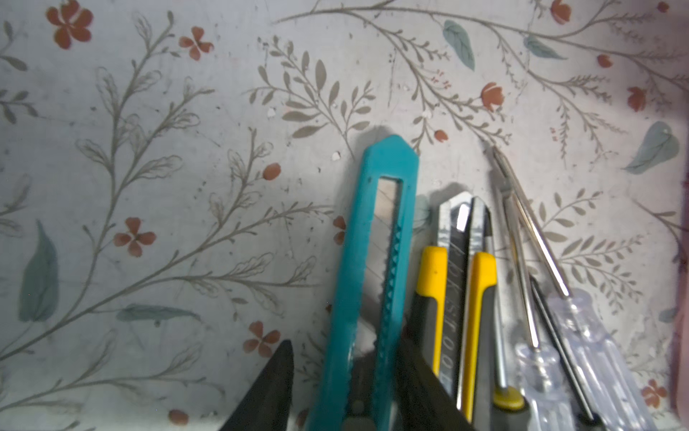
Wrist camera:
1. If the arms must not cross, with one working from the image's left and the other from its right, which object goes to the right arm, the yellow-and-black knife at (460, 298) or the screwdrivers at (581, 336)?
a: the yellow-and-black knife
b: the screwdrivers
b: the screwdrivers
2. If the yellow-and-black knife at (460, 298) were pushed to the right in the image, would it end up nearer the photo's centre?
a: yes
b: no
b: no
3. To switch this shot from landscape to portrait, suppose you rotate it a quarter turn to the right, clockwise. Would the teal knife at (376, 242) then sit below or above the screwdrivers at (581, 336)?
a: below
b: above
b: above
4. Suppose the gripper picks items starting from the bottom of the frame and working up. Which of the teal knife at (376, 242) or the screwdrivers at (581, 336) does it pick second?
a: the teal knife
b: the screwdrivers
a: the teal knife
